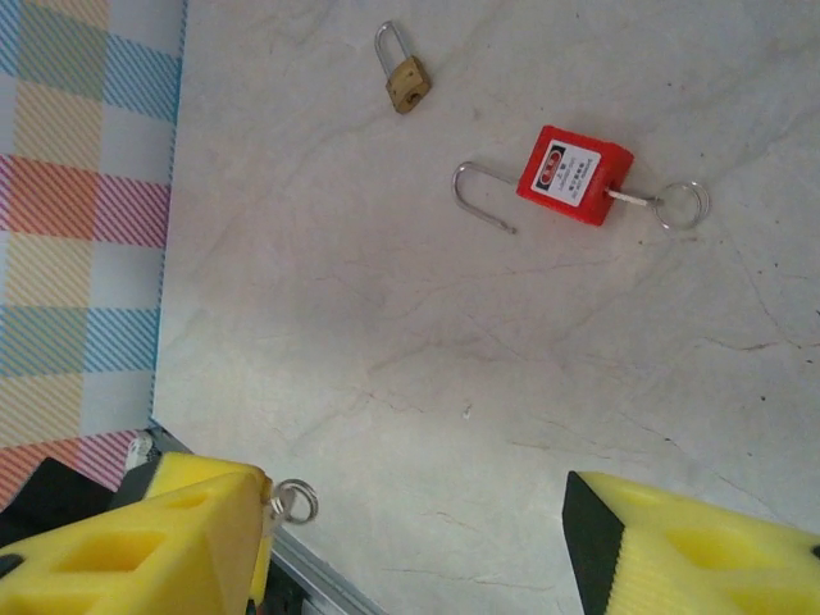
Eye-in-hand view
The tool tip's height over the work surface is 18.8 centimetres.
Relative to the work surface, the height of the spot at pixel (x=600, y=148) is 2.1 centimetres.
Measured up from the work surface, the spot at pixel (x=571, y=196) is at 2.1 centimetres.
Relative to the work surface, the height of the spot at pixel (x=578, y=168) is 2.1 centimetres.
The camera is 25.7 centimetres above the work surface.
